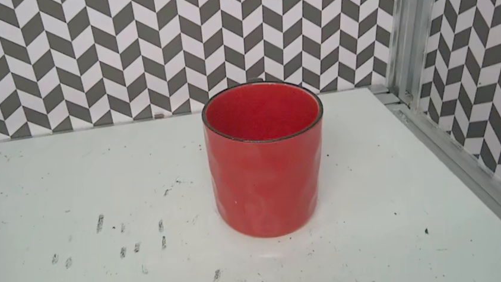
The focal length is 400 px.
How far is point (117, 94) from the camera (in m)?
0.471
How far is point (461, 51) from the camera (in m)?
0.424
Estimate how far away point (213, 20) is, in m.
0.449
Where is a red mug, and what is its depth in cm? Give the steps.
Pixel: (265, 160)
Edges: (208, 159), (321, 159)
Size in the image = 321 - 208 = 113 px
Physical size ~ 8.1 cm
Depth = focal length * physical size / size in the image = 400 * 8.1 / 113 = 28.7 cm
